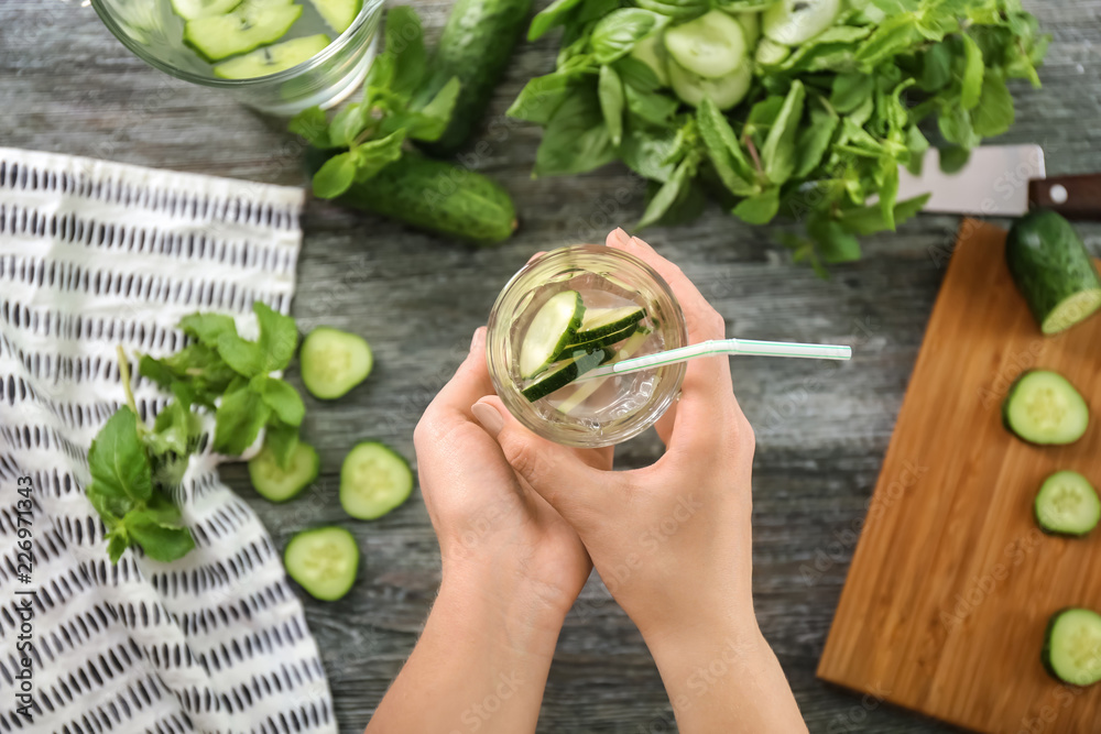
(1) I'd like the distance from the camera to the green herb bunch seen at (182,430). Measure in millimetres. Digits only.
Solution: 472
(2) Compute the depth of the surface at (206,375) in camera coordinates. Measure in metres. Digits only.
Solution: 0.480
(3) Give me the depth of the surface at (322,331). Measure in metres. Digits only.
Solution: 0.516
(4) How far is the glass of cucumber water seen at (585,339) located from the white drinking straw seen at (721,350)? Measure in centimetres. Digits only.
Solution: 5.4
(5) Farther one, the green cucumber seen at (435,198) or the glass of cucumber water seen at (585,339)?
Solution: green cucumber
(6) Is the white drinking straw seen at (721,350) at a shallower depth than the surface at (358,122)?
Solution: Yes.
